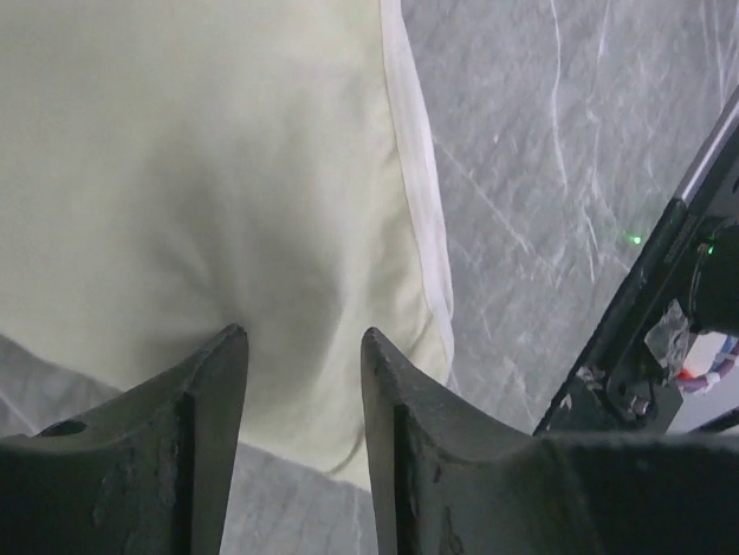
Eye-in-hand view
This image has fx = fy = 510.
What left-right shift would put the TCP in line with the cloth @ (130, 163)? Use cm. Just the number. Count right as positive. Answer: -4.3
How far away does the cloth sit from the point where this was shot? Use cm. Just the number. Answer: 12.9
